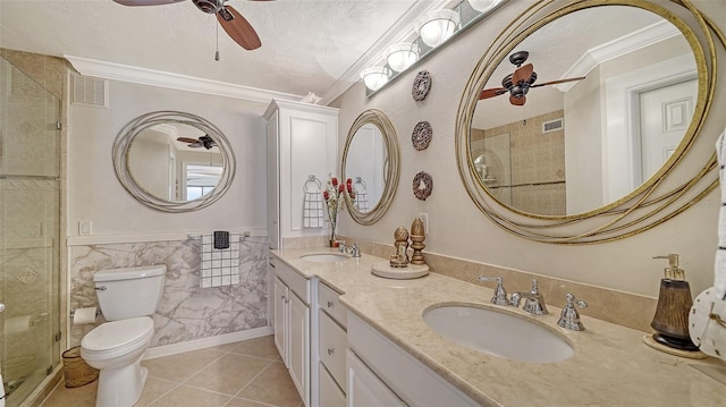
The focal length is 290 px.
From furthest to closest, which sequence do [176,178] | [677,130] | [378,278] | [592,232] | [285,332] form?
[176,178] → [285,332] → [378,278] → [592,232] → [677,130]

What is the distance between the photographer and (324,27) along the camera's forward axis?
190cm

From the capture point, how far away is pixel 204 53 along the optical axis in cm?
223

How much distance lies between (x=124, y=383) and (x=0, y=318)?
2.69 ft

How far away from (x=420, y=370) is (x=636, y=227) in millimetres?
768

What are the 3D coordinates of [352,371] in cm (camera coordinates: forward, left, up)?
(110, 4, -63)

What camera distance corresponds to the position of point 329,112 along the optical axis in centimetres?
276

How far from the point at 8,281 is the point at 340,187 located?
2.22 m

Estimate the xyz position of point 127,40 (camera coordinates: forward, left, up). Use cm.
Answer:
(204, 165, 114)

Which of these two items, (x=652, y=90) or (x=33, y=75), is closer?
(x=652, y=90)

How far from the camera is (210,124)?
9.02 feet

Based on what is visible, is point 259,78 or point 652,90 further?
point 259,78

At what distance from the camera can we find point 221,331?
273 cm

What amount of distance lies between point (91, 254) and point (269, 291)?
1.44 m

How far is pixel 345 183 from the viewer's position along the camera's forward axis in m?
2.60

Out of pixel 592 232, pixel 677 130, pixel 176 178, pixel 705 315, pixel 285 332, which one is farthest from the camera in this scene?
pixel 176 178

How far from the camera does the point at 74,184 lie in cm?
231

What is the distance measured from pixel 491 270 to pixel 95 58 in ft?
10.4

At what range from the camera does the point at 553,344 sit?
0.88 m

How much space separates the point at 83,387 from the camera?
6.79 ft

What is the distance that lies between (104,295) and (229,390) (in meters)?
1.15

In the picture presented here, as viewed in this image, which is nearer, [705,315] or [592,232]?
[705,315]

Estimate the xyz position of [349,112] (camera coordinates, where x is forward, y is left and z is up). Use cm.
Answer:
(262, 12, 82)
